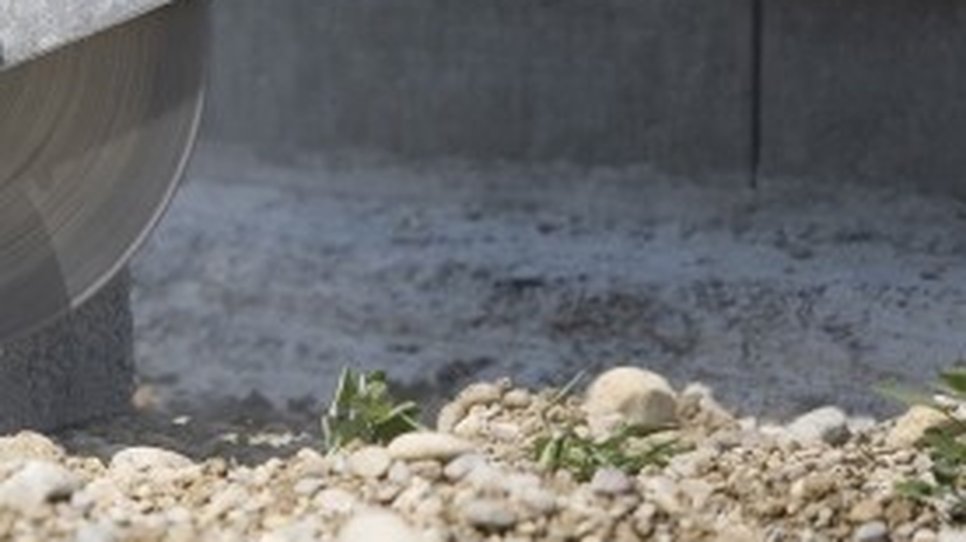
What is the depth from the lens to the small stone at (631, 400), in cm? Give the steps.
Opposite edges: (583, 402), (679, 401)
Real span across the view ~ 7.5 cm
Span in the image = sqrt((679 - 583)**2 + (402 - 401)**2) = 96 px
Focal length ~ 7690 px
Depth = focal length * real span / span in the image = 7690 * 7.5 / 96 = 600.8 cm
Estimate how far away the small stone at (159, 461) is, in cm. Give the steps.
Opposite edges: (111, 456), (197, 467)
Real span across the view ~ 6.3 cm
Span in the image = sqrt((197 - 111)**2 + (467 - 456)**2) = 87 px
Depth = focal length * real span / span in the image = 7690 * 6.3 / 87 = 556.9 cm
